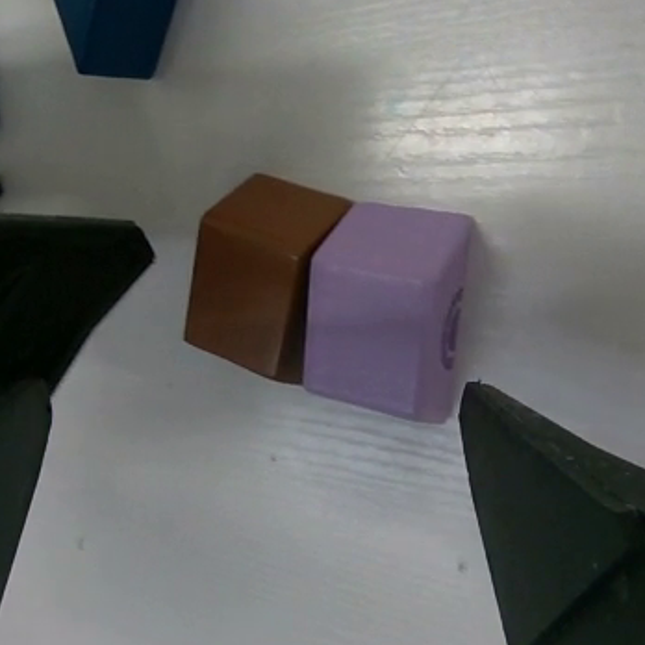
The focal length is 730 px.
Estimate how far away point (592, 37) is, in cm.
14.8
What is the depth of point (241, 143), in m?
0.196
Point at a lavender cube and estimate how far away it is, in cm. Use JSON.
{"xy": [388, 312], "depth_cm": 15.8}
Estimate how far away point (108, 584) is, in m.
0.267
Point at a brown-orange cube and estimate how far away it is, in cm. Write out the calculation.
Location: (264, 277)
Endpoints: (233, 362), (285, 180)
Size in pixels = √((285 − 233)² + (362 − 180)²) = 189 px
Real size ≈ 4.8 cm
Distance = focal length × real size / size in pixels = 730 × 4.8 / 189 = 18.5 cm
